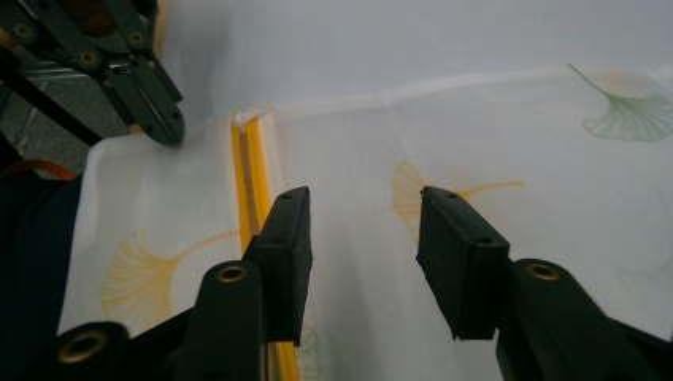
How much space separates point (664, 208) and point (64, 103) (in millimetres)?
1316

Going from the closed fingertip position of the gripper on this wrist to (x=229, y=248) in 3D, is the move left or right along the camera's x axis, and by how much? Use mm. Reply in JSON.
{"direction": "left", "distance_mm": 55}

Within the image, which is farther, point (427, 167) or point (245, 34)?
point (245, 34)

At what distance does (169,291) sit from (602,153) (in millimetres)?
209

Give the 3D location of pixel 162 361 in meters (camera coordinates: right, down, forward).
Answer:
(-0.028, 0.028, 0.055)

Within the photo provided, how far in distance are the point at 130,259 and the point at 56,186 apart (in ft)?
0.504

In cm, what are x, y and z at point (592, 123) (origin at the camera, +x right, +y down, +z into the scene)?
(13.3, -3.5, 17.7)

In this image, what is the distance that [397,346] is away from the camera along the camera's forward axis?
0.430 ft

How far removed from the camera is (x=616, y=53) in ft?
0.723

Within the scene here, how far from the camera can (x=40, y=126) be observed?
3.239ft

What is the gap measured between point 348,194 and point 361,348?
6.5 cm

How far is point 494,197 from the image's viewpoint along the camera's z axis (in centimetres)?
15.6

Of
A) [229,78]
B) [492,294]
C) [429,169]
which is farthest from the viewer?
[229,78]

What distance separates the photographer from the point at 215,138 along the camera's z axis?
0.587ft

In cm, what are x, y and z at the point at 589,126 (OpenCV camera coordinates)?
(13.0, -3.3, 17.6)

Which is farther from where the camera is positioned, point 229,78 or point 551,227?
point 229,78

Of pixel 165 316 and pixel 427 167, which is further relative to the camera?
pixel 427 167

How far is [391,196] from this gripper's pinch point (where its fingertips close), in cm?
4.8

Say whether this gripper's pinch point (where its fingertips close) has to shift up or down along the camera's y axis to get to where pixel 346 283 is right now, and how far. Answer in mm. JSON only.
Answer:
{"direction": "down", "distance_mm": 31}

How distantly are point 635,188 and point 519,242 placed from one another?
0.066 m

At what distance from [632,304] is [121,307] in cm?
20.7

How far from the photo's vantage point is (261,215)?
15.5 centimetres

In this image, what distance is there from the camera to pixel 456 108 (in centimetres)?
17.5

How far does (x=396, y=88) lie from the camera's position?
20.2cm

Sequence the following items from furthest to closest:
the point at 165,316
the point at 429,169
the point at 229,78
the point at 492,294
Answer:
1. the point at 229,78
2. the point at 429,169
3. the point at 165,316
4. the point at 492,294

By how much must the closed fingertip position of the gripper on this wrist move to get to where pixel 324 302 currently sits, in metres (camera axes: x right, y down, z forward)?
(-0.013, 0.038, 0.025)

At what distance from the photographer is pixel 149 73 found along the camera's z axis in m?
0.154
